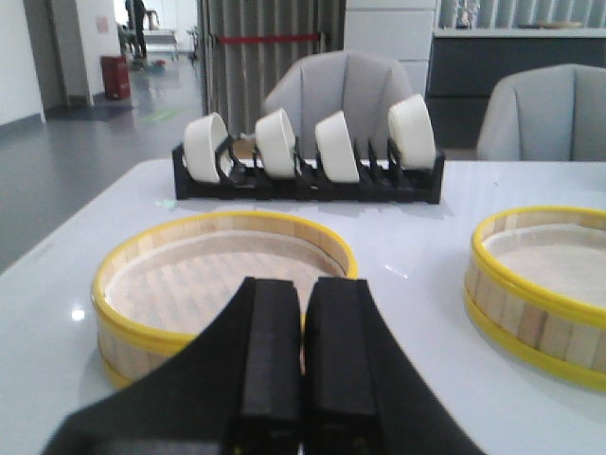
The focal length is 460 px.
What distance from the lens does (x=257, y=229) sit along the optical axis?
0.510m

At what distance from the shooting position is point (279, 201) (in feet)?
2.319

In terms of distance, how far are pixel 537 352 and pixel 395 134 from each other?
1.322ft

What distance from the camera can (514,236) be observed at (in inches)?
19.91

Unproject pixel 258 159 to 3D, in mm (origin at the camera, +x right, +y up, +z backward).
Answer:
(-77, 80, -797)

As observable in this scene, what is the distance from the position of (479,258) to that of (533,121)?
2.466 feet

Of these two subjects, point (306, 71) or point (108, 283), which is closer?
point (108, 283)

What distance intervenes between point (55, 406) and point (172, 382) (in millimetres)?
330

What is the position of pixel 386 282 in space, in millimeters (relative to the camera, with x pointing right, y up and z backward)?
(89, -81, -496)

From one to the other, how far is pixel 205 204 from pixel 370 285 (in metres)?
0.312

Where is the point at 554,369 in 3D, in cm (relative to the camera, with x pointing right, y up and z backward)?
(19.2, -12.5, -35.9)

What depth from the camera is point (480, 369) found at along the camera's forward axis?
1.221 feet

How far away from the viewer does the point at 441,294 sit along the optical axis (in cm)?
47.3

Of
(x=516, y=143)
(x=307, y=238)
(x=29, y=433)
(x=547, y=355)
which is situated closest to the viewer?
(x=29, y=433)

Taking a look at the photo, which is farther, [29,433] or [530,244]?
[530,244]

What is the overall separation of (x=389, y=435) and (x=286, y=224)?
0.432 m

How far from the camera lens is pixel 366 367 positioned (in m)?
0.081

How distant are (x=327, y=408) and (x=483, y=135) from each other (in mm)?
1011

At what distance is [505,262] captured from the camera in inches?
18.61

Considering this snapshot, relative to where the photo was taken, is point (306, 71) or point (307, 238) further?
point (306, 71)

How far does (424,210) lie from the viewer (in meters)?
0.674

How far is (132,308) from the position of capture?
0.400 m

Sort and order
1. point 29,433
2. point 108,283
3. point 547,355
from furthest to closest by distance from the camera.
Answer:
point 108,283
point 547,355
point 29,433
